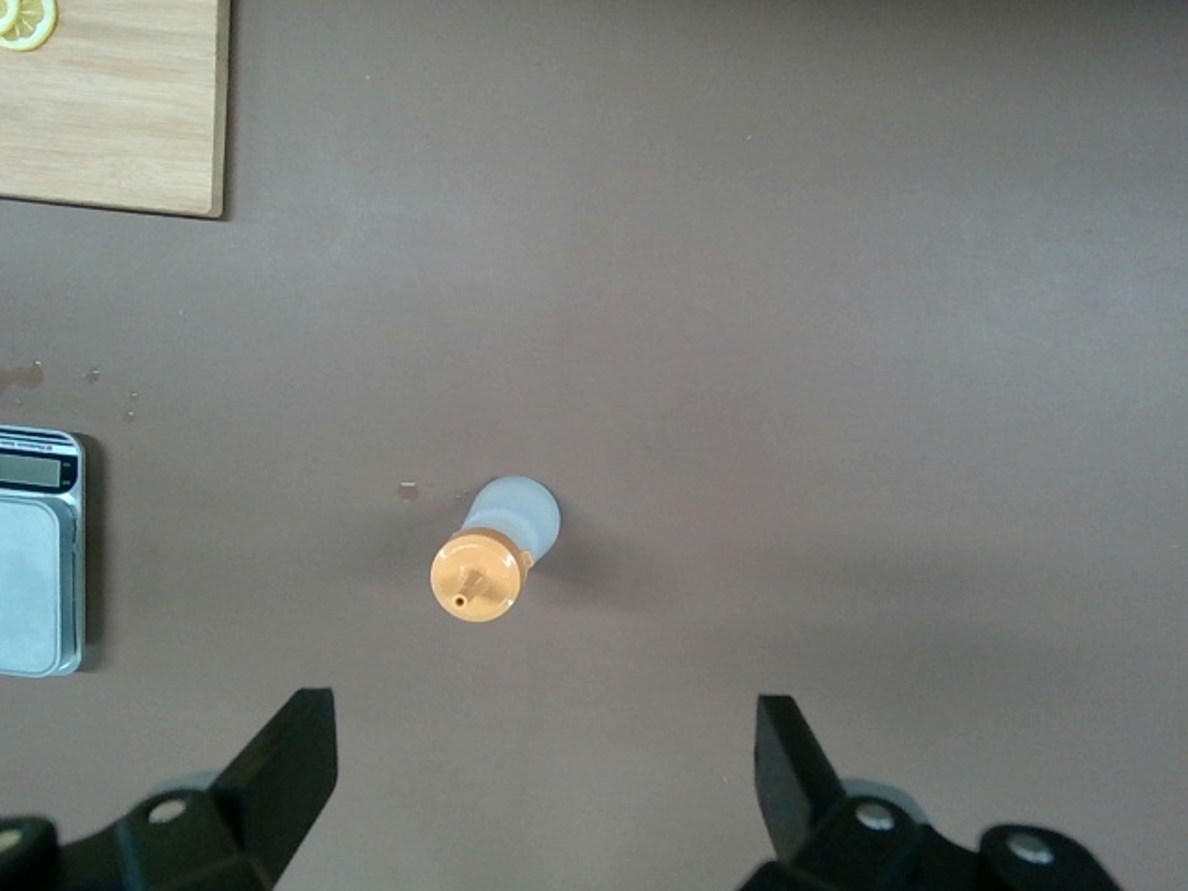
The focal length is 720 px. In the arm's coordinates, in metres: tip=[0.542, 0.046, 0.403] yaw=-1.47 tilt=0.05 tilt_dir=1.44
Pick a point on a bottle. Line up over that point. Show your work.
Bottle: pixel (509, 529)
Going straight down, the gripper lands at: (604, 469)
Error right in the picture ≈ -0.056 m
Error up in the picture ≈ -0.020 m
Picture right, in the arm's axes = (cos(yaw), sin(yaw)) = (cos(-1.47), sin(-1.47)) = (0.101, -0.995)
Picture up, in the arm's axes = (-sin(yaw), cos(yaw)) = (0.995, 0.101)
Move = error right × picture right + error up × picture up = -0.056 × (0.101, -0.995) + (-0.020) × (0.995, 0.101) = (-0.026, 0.054) m
Goal = tip + move = (0.542, 0.046) + (-0.026, 0.054) = (0.516, 0.100) m
Length of the move = √((-0.026)² + 0.054²) = 0.060 m
Lined up to begin with (within 0.02 m)? 0.060 ≥ 0.02, so no
